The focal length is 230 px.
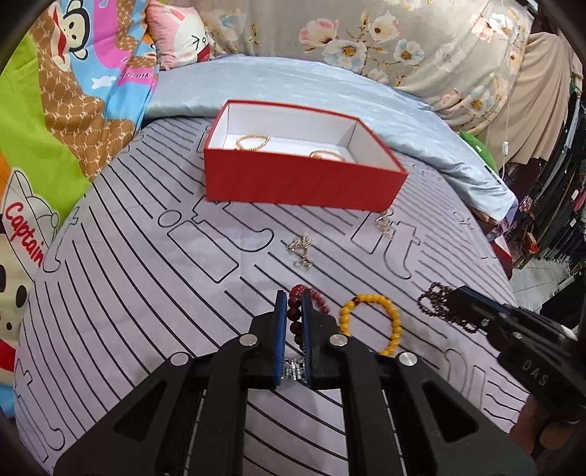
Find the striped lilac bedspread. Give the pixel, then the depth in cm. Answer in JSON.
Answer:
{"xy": [146, 275], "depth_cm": 16.3}

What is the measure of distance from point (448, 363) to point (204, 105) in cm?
53.4

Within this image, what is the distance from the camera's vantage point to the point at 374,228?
0.26 metres

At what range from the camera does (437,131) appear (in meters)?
0.69

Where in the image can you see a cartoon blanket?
[55,109]

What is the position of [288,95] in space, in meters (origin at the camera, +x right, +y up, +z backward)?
(-0.010, 0.333, -0.454)

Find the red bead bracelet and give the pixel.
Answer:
[295,315]

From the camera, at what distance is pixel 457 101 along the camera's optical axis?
0.83 metres

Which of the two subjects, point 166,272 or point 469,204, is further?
point 469,204

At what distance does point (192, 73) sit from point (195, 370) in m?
0.79

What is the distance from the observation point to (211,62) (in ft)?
2.26

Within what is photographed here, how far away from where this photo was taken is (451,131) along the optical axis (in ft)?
2.84

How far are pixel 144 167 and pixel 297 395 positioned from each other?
317 mm

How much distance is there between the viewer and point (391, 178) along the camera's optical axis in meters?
0.23

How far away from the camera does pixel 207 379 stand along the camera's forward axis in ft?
0.20

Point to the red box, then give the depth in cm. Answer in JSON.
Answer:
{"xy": [293, 182], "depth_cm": 22.9}

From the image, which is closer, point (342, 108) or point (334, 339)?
point (334, 339)

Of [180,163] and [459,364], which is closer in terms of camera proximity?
[459,364]

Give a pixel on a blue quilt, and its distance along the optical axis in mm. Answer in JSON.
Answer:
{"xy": [293, 88], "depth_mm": 514}

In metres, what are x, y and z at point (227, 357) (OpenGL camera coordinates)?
(-0.023, -0.041, -0.068)

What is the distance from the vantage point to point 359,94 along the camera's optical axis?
0.68 m

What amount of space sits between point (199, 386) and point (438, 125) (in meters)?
1.20

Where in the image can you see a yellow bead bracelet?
(374,322)
